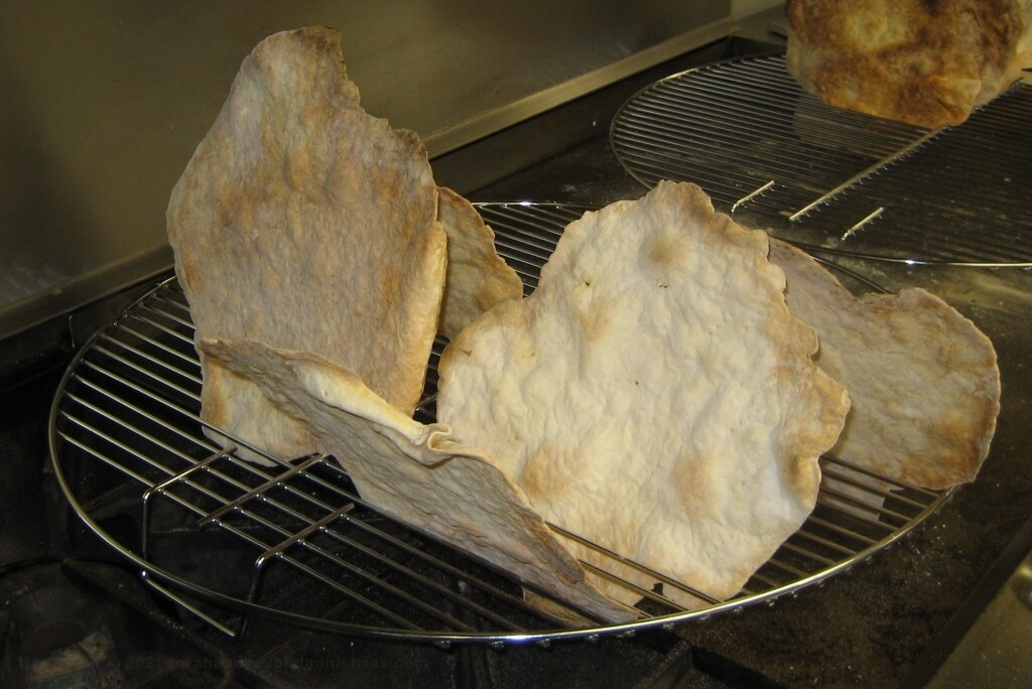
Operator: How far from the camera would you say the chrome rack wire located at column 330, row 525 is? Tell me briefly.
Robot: Around 114.2 centimeters.
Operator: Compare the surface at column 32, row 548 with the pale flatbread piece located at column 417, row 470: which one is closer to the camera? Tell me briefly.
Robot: The pale flatbread piece located at column 417, row 470.
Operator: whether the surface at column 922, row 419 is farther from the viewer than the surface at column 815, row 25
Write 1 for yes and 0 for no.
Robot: 0
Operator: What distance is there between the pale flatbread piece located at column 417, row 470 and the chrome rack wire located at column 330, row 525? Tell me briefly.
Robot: Just about 31.3 centimeters.
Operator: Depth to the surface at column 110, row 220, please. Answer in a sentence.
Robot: It's 120.1 centimeters away.
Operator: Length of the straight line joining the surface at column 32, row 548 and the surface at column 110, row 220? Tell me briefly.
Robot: ~23.9 centimeters
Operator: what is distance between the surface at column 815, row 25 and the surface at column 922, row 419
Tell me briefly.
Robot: About 60.9 centimeters apart.
